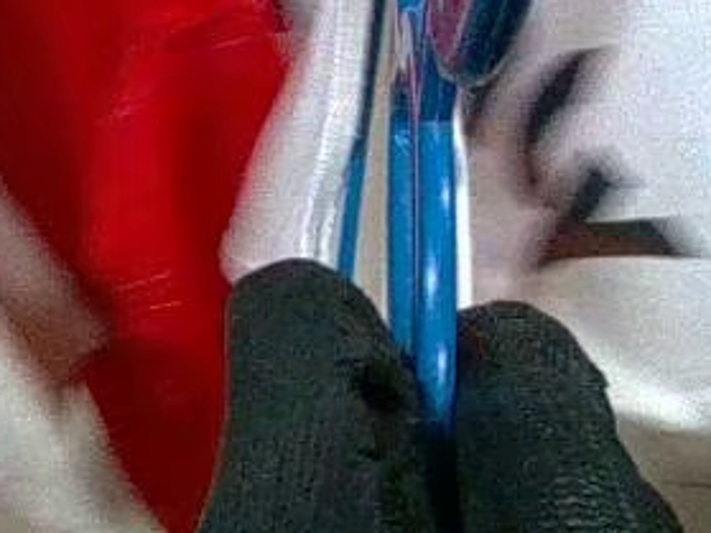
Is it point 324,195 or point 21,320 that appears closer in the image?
point 324,195

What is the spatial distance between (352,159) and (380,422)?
0.303 feet

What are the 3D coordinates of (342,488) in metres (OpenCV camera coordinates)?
(-0.001, 0.014, 0.063)

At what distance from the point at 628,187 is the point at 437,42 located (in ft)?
1.18

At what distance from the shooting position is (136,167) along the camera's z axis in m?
0.42

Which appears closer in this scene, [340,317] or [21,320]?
[340,317]

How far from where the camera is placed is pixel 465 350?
0.08m

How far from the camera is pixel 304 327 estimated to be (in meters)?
0.08

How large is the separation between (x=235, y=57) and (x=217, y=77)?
11mm

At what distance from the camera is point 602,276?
443 millimetres

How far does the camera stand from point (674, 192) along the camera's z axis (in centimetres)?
41.2

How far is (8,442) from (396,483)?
45.2 cm

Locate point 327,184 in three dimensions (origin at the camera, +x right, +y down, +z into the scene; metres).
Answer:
(-0.004, -0.013, 0.161)

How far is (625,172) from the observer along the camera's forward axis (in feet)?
1.39

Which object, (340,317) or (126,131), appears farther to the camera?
(126,131)

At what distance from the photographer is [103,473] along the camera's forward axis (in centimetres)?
51.7

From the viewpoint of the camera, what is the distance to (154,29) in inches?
15.26

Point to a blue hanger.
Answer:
(403, 82)
